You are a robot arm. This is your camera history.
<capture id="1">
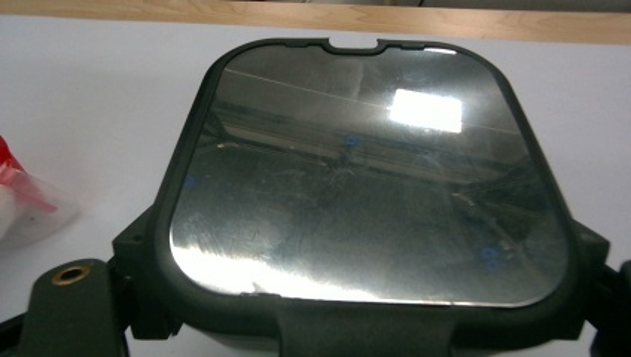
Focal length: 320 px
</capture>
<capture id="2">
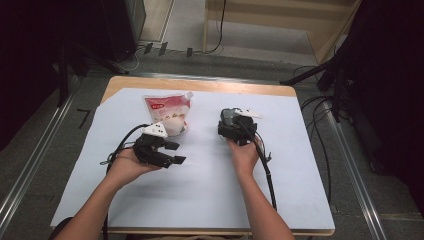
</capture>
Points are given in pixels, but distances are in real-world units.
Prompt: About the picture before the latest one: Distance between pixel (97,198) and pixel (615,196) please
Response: 260 mm.

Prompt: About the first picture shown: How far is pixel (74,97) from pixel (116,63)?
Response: 44 mm.

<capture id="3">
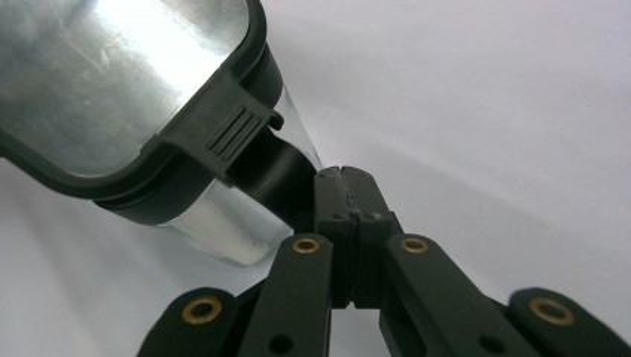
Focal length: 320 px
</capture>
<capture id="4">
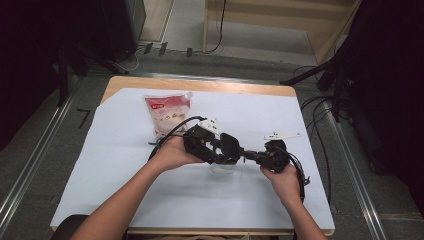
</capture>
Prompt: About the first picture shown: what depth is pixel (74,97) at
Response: 235 mm.

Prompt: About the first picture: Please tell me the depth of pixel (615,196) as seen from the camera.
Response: 147 mm.

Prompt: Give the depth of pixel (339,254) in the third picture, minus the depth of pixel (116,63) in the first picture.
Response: -180 mm.

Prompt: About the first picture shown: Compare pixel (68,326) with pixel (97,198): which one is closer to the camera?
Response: Pixel (68,326).

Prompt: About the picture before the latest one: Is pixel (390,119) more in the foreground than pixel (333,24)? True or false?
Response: True.

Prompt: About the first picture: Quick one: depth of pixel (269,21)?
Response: 305 mm.

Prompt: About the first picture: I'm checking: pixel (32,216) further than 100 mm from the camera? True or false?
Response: True.

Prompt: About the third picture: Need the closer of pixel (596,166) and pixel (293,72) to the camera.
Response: Pixel (596,166).

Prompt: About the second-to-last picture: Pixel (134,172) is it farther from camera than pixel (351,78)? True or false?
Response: False.

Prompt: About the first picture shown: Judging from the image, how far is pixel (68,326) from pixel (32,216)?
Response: 141 mm.

